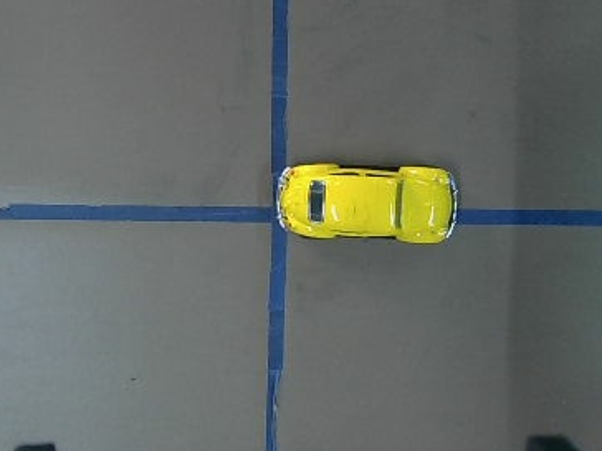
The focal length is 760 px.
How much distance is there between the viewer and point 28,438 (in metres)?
0.503

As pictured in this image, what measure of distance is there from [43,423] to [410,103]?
32.0 centimetres

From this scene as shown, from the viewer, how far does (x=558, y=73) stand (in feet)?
1.648

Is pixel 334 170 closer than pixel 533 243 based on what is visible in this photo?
Yes

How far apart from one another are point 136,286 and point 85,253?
4.0 cm

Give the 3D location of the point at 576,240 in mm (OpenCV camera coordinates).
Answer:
(178, 9, 515)

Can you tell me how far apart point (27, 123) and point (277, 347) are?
0.220 metres

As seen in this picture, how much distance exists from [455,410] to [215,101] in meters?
0.257

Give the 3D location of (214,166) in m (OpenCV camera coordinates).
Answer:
(-0.056, -0.039, 0.494)

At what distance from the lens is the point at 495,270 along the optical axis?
51.4cm

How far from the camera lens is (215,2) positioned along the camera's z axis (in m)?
0.482

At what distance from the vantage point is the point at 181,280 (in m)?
0.500

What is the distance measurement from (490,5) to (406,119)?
9.1 cm

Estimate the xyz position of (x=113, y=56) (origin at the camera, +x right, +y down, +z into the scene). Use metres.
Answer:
(-0.121, -0.109, 0.481)

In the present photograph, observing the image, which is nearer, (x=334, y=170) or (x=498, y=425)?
(x=334, y=170)

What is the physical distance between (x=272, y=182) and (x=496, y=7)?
18.3 centimetres

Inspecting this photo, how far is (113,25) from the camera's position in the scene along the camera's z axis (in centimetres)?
47.9

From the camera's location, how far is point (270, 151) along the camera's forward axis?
0.495 metres

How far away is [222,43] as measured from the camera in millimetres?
486

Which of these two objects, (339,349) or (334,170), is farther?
(339,349)

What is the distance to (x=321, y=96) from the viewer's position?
1.621ft
